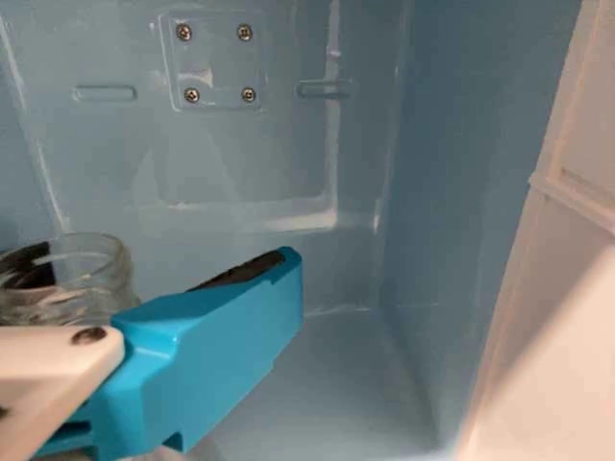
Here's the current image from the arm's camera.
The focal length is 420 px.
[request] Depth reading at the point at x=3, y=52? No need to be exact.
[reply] The point at x=3, y=52 is at a depth of 21 centimetres.
